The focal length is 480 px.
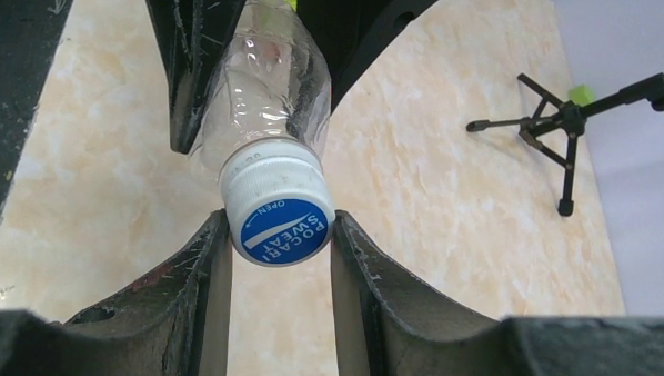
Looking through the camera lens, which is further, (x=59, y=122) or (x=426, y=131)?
(x=426, y=131)

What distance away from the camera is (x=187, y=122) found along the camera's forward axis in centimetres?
17.2

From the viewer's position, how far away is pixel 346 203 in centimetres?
37.0

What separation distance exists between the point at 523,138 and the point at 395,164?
0.239 meters

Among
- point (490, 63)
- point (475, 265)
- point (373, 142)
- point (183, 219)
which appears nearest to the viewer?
point (183, 219)

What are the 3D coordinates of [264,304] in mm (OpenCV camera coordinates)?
(-42, 71, 299)

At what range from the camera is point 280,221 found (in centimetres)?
12.8

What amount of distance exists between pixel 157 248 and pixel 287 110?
152mm

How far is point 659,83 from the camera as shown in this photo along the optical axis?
0.486m

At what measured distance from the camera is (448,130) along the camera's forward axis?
0.498m

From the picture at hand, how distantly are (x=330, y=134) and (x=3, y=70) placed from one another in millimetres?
224

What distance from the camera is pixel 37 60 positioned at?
0.845 feet

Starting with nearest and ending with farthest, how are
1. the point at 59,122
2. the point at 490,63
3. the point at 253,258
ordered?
the point at 253,258, the point at 59,122, the point at 490,63

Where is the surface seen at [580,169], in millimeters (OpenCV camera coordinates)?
(348, -27, 698)

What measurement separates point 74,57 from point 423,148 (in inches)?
12.13

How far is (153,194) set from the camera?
0.270 m

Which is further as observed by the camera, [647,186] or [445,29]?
[647,186]

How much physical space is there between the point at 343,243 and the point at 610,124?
73.7 cm

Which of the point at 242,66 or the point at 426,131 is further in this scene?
the point at 426,131

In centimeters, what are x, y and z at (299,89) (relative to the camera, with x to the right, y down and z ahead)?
(-1.1, -3.2, 15.6)

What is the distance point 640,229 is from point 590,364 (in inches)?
29.21

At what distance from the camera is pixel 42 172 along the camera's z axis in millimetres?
233

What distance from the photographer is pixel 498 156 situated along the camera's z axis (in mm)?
550
